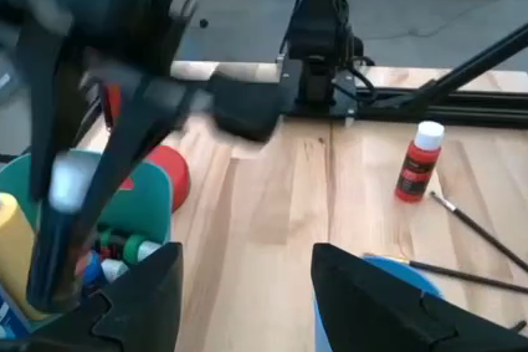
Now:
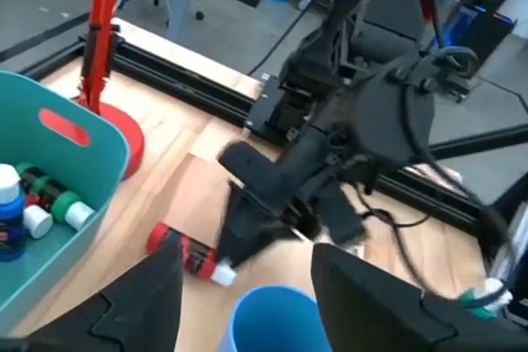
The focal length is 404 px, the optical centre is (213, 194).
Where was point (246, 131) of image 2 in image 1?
[281, 116]
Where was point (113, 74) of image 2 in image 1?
hidden
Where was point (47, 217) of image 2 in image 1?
[121, 264]
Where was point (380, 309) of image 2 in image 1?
on the gripper
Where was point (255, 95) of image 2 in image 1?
[276, 78]
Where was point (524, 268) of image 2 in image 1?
out of view
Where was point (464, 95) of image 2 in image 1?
out of view
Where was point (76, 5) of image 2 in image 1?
hidden
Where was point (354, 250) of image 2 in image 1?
[431, 193]
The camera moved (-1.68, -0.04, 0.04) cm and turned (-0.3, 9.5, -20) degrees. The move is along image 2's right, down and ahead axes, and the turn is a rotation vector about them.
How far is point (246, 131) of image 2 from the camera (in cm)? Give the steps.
Match in image 1: (281, 116)
Lens distortion: small
With the camera's turn undone = (281, 116) rotated by (0.3, -9.5, 20) degrees = (237, 131)
Shift in x = 237 - 246 = -9 px, too small to triangulate
Estimated depth ~ 65.7 cm
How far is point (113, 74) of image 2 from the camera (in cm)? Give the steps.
Match in image 1: hidden, so can't triangulate
Estimated depth ~ 67.1 cm
